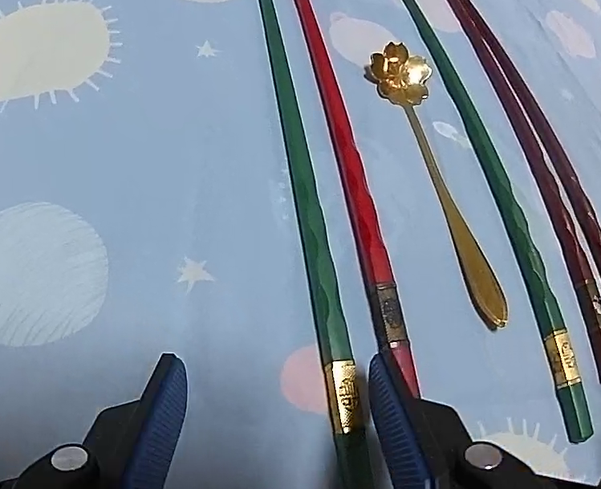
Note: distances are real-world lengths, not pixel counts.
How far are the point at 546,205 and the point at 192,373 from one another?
0.495 ft

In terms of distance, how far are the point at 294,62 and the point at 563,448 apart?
0.568 feet

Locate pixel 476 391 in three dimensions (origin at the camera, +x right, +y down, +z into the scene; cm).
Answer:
(5.4, 4.5, 14.0)

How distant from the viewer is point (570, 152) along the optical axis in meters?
0.205

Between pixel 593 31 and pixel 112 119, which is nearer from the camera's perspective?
pixel 112 119

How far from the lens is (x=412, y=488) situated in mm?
81

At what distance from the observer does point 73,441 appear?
108 mm

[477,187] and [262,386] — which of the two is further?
[477,187]

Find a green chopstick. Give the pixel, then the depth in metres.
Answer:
(303, 211), 0.155 metres

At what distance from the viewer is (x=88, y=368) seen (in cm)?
11.8

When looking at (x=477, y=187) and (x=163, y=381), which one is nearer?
(x=163, y=381)

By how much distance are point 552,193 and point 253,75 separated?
131mm

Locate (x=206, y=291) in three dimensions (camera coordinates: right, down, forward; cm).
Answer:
(-2.6, 1.3, 13.6)

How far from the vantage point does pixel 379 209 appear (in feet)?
0.534

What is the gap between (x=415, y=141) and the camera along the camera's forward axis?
0.182m

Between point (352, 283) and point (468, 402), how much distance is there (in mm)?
51

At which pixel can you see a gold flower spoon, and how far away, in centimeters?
(440,187), 17.4 centimeters

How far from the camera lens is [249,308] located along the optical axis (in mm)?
137

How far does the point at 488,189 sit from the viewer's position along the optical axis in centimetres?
18.0
